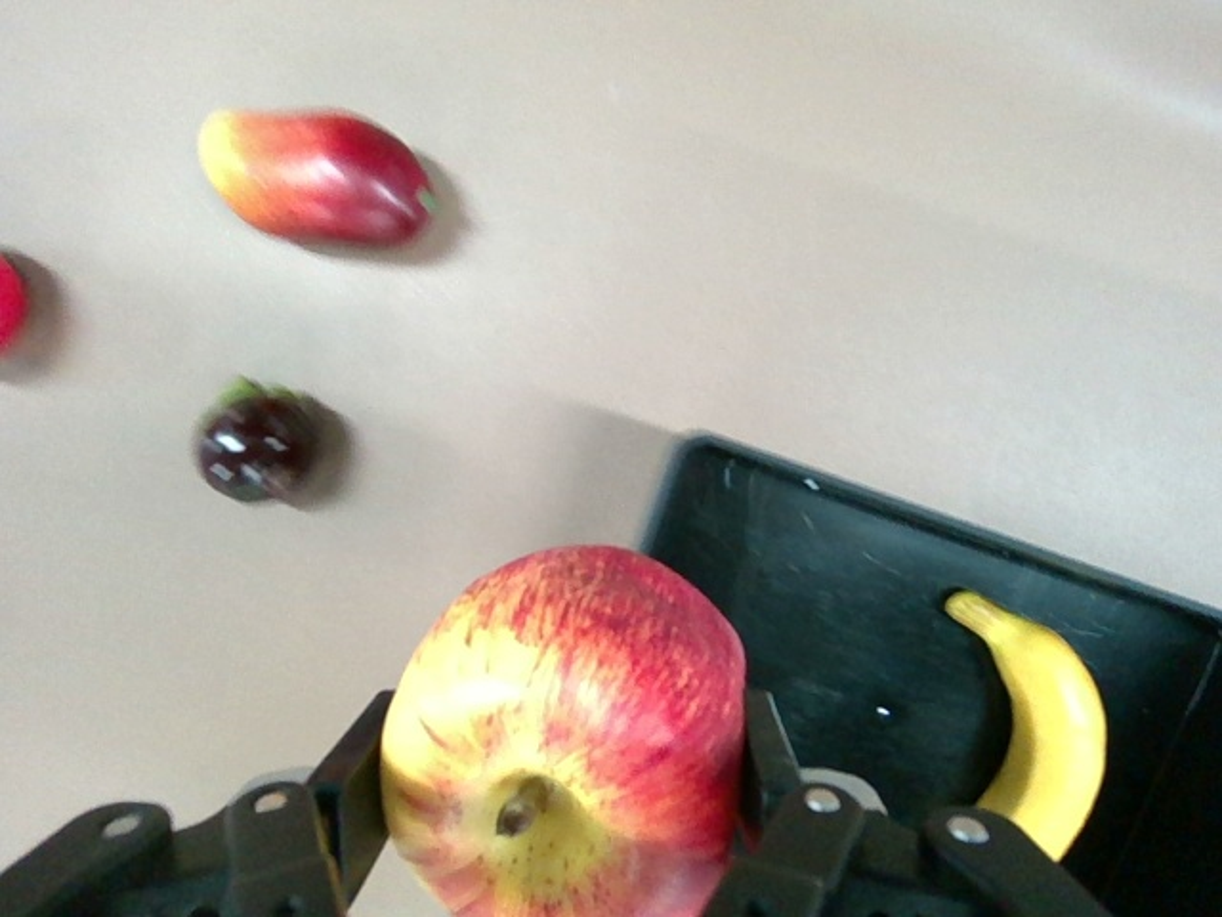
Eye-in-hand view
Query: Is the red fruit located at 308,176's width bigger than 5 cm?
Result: yes
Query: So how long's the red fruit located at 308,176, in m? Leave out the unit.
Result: 0.111
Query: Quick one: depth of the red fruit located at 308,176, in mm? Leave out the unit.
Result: 352
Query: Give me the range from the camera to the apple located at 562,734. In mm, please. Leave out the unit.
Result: 117
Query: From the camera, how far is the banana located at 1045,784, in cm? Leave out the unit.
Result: 37.1
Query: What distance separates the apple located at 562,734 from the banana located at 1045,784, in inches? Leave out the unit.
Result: 14.1
